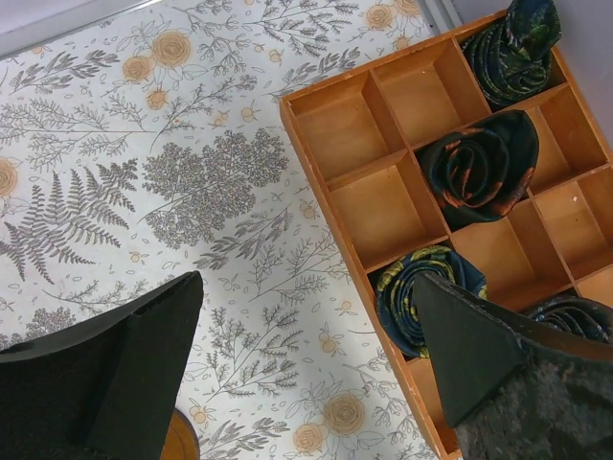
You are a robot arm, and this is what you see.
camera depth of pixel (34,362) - 6 cm
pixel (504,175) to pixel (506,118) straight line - 5 cm
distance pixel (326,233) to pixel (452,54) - 21 cm
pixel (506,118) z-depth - 32 cm
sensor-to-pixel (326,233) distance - 37 cm
